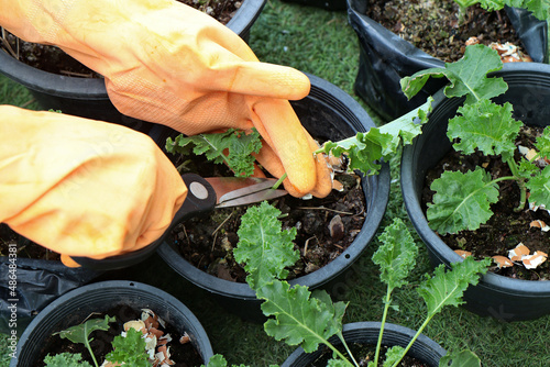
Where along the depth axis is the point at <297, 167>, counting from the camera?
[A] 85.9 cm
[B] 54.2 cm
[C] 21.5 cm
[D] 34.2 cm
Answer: [A]
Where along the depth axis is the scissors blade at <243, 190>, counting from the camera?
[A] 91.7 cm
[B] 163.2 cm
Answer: [A]
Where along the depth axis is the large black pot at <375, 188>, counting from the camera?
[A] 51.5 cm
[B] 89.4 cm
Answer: [B]
